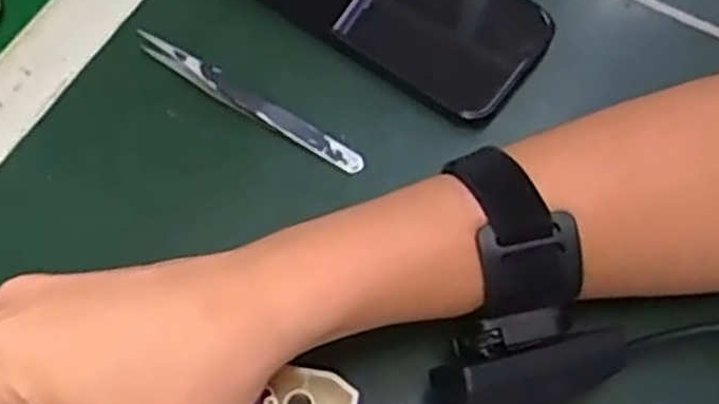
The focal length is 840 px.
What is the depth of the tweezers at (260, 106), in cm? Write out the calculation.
Edge pixels: (137, 36), (361, 171)
Real size across the view ≈ 12.5 cm
Apparent size = √((361 - 137)² + (171 - 36)²) = 262 px
Distance = focal length × real size / apparent size = 840 × 12.5 / 262 = 40.1 cm
